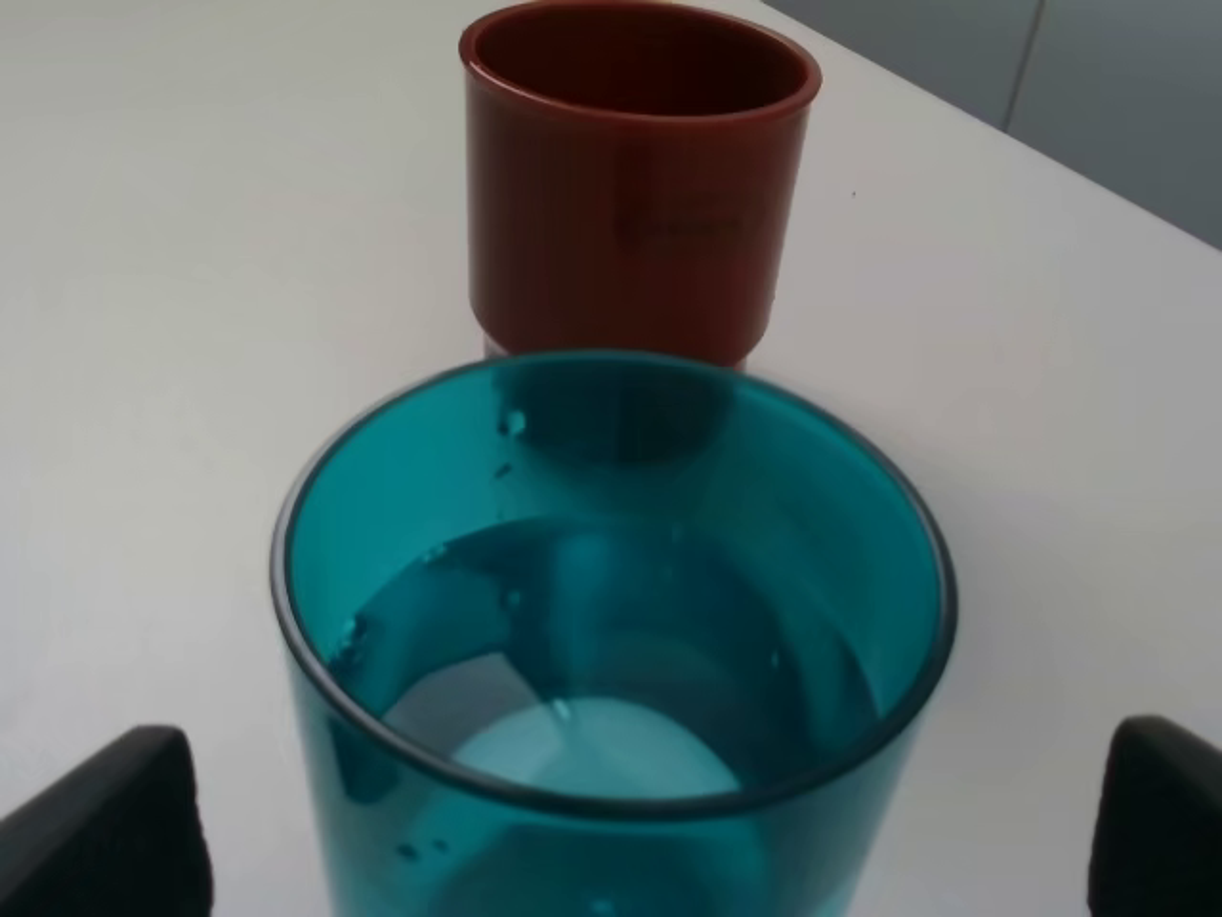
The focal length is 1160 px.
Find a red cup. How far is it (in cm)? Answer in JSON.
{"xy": [638, 128], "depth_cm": 23.4}
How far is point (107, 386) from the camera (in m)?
0.31
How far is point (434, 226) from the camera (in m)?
0.38
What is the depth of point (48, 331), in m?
0.33
